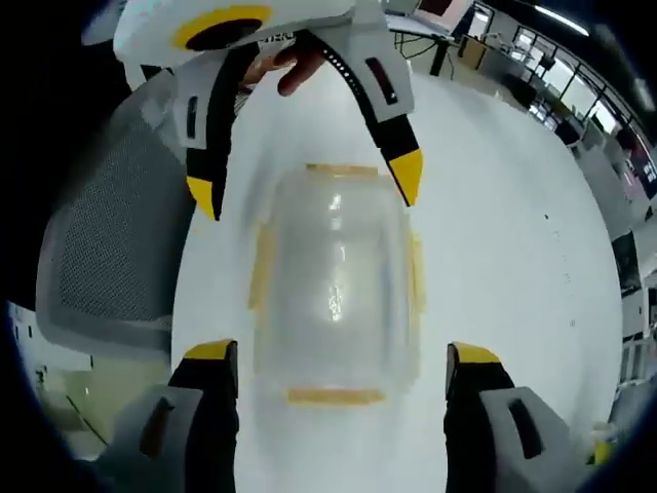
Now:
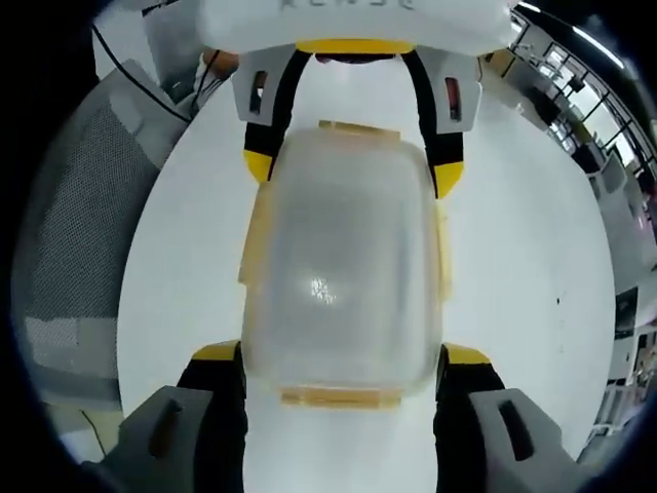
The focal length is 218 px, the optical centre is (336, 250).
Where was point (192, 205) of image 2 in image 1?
[265, 157]
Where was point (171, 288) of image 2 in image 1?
[255, 210]
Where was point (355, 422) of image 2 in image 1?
[425, 291]
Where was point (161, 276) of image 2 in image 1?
[242, 205]
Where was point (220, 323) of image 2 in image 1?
[305, 225]
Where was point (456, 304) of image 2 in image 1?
[467, 205]
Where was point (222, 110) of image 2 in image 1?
[267, 103]
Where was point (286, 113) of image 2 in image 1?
moved
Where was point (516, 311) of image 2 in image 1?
[513, 216]
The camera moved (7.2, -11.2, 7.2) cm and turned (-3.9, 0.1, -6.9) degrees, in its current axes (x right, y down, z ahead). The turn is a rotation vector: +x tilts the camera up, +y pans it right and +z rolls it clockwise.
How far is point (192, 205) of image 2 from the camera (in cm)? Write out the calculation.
Match in image 1: (265, 157)
Lens distortion: too large to triangulate
Estimated depth ≈ 19.3 cm
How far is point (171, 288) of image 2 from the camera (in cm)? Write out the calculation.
Match in image 1: (255, 210)
Lens distortion: too large to triangulate
Estimated depth ≈ 16.7 cm
